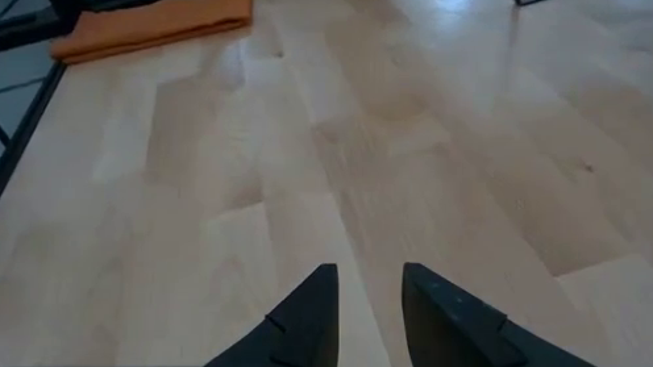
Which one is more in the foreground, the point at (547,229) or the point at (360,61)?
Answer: The point at (547,229)
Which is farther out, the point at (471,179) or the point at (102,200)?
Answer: The point at (102,200)
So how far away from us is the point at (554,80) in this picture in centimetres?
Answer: 31.7 centimeters
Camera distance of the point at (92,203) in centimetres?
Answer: 30.3 centimeters
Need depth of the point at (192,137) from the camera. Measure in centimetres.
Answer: 34.4 centimeters
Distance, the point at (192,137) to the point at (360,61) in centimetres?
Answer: 16.2 centimeters
